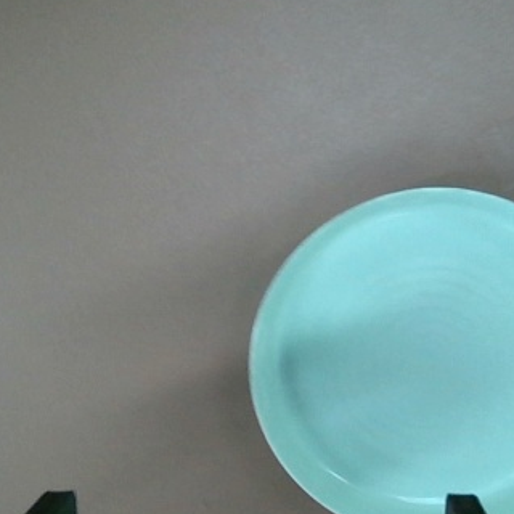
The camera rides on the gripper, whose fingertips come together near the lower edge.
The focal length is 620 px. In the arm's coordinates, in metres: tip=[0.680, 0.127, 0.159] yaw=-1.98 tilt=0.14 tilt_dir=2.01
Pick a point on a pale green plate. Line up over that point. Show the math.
Pale green plate: at (437, 341)
Spot straight below the gripper: (311, 332)
Offset right in the picture ~ 0.064 m
Offset up in the picture ~ -0.005 m
Picture right, in the arm's axes = (cos(yaw), sin(yaw)) = (cos(-1.98), sin(-1.98)) = (-0.398, -0.917)
Picture up, in the arm's axes = (-sin(yaw), cos(yaw)) = (0.917, -0.398)
Move = offset right * picture right + offset up * picture up = 0.064 * (-0.398, -0.917) + (-0.005) * (0.917, -0.398) = (-0.030, -0.057) m
Target = tip + move = (0.680, 0.127) + (-0.030, -0.057) = (0.650, 0.070) m
Length of the move = sqrt((-0.030)**2 + (-0.057)**2) = 0.064 m
Lined up before the move (within 0.02 m)? 0.064 >= 0.02, so no
